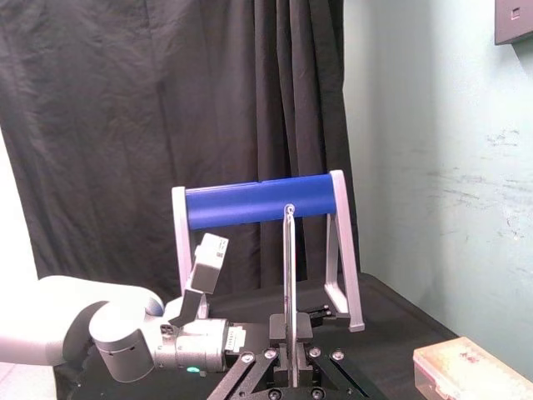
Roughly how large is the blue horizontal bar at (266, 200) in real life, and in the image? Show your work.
Physical size: about 25.5 cm
Edge pixels: (187, 209), (333, 193)
Size in the image = sqrt((333 - 187)^2 + (209 - 193)^2) = 147 px
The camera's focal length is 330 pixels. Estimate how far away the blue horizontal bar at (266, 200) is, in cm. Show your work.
Distance = focal length * physical size / size in the image = 330 * 25.5 / 147 = 57.2 cm
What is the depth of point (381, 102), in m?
1.130
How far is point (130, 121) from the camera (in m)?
1.242
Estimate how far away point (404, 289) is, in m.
1.165
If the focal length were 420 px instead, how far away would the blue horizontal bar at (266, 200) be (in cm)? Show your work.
Distance = focal length * physical size / size in the image = 420 * 25.5 / 147 = 72.9 cm
